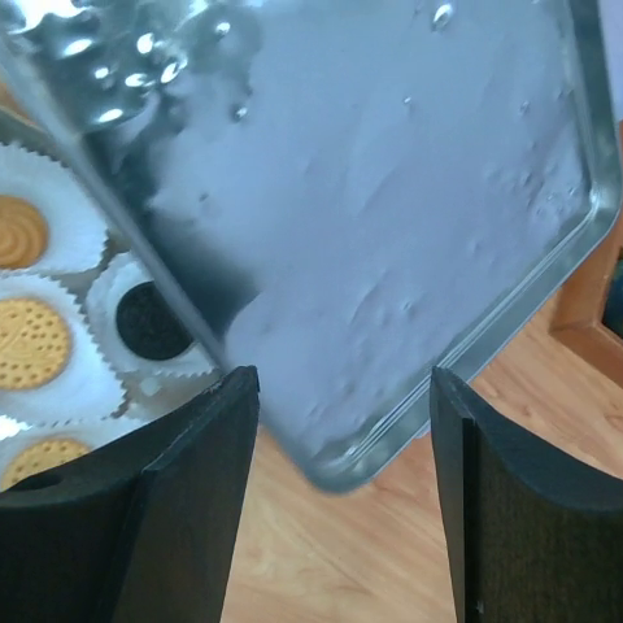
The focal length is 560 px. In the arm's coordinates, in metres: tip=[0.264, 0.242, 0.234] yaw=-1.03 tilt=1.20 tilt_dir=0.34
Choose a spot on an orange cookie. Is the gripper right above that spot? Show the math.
Orange cookie: pixel (4, 227)
Where the gripper would land: (303, 394)
Offset right in the image ≈ -0.111 m
Offset up in the image ≈ 0.099 m
Image right, in the arm's axes = (cos(yaw), sin(yaw)) = (cos(-1.03), sin(-1.03)) = (0.515, -0.857)
Image up, in the arm's axes = (-sin(yaw), cos(yaw)) = (0.857, 0.515)
Move = offset right · image right + offset up · image up = -0.111 · (0.515, -0.857) + 0.099 · (0.857, 0.515) = (0.028, 0.146) m
Target = tip + move = (0.264, 0.242) + (0.028, 0.146) = (0.292, 0.388) m
Length of the move = √(0.028² + 0.146²) = 0.149 m
Lined up (within 0.02 m)? 0.149 ≥ 0.02, so no
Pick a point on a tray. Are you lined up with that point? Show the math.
Tray: pixel (444, 126)
Where the gripper would land: (303, 394)
Offset right in the image ≈ 0.035 m
Offset up in the image ≈ 0.087 m
Image right, in the arm's axes = (cos(yaw), sin(yaw)) = (cos(-1.03), sin(-1.03)) = (0.515, -0.857)
Image up, in the arm's axes = (-sin(yaw), cos(yaw)) = (0.857, 0.515)
Move = offset right · image right + offset up · image up = 0.035 · (0.515, -0.857) + 0.087 · (0.857, 0.515) = (0.093, 0.015) m
Target = tip + move = (0.264, 0.242) + (0.093, 0.015) = (0.357, 0.257) m
Length of the move = √(0.093² + 0.015²) = 0.094 m
Lined up (within 0.02 m)? 0.094 ≥ 0.02, so no
